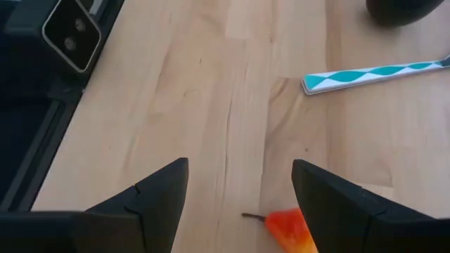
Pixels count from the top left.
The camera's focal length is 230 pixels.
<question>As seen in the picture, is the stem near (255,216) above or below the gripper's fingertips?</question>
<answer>Below.</answer>
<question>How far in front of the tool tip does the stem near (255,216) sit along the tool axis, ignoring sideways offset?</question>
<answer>2.5 centimetres.</answer>
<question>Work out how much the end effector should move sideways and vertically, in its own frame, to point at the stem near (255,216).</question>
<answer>1.1 centimetres to the right, 5.2 centimetres down.</answer>
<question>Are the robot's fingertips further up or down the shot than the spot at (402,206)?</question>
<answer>Up.</answer>
